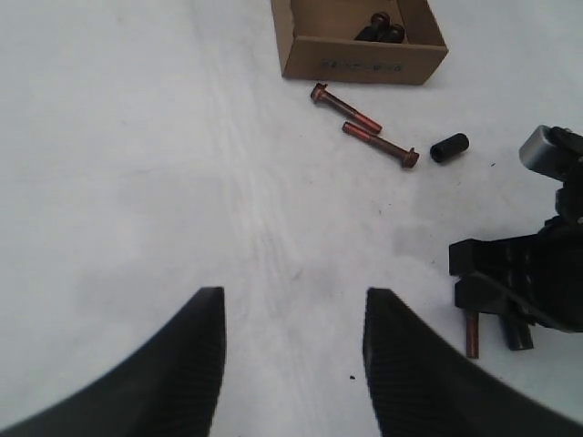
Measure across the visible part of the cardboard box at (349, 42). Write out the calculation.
True span ≈ 15.6 cm
Opposite edges: (277, 42), (444, 42)
Span in pixels = 444 − 277 = 167 px
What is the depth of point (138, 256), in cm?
32.8
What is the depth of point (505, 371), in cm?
35.8
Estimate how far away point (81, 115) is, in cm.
36.3
